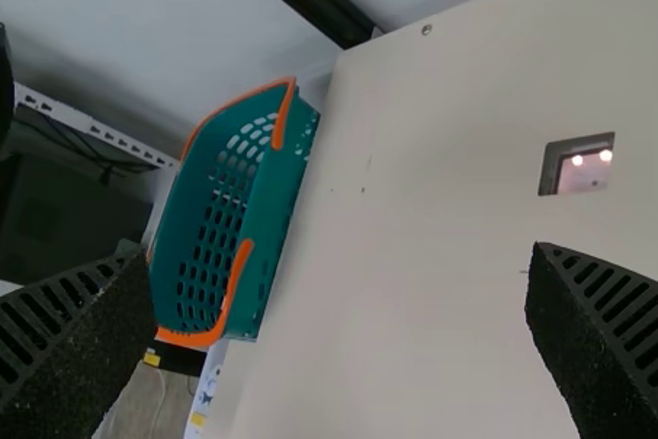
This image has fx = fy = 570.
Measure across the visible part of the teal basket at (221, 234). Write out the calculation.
Physical size ~ 39.6 cm
Edges: (189, 346), (263, 88)
Apparent size = sqrt((263 - 189)**2 + (346 - 88)**2) = 268 px
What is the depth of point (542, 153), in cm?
50.2
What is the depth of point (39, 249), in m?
1.167
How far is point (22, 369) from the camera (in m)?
0.079
